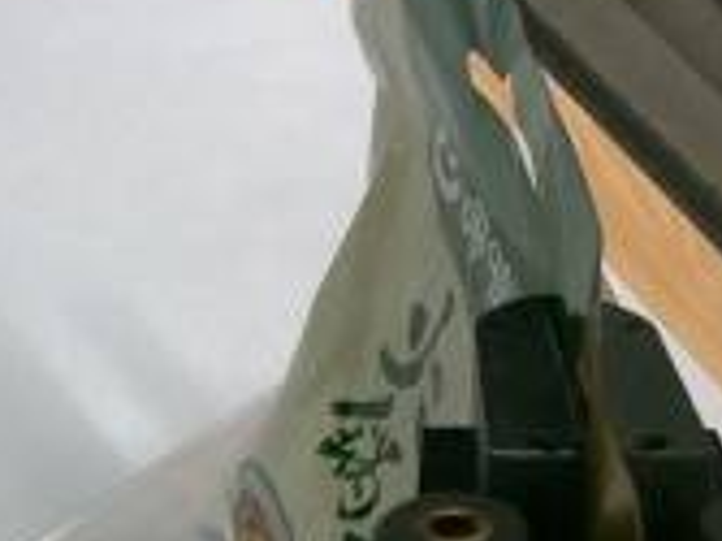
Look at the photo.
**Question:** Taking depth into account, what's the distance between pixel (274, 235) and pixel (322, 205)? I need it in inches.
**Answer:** 1.1 inches

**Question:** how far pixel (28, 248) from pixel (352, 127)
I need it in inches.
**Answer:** 5.7 inches

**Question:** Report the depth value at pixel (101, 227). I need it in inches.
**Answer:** 13.6 inches

